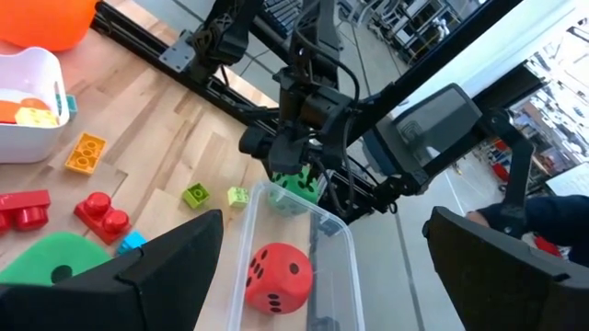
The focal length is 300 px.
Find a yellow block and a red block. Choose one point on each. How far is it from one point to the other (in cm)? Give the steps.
Yellow block: at (31, 118), depth ≈ 35.1 cm
Red block: at (103, 219), depth ≈ 37.1 cm
Offset across the image ≈ 14.4 cm
Depth offset = 37.1 - 35.1 = 2.0 cm
Total distance = √(offset across the image² + depth offset²) = √(14.4² + 2.0²) = 14.5 cm
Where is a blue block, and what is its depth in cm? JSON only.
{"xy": [130, 240], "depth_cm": 37.1}
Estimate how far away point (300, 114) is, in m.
0.466
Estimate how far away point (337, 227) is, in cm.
47.9
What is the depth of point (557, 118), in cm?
407.1
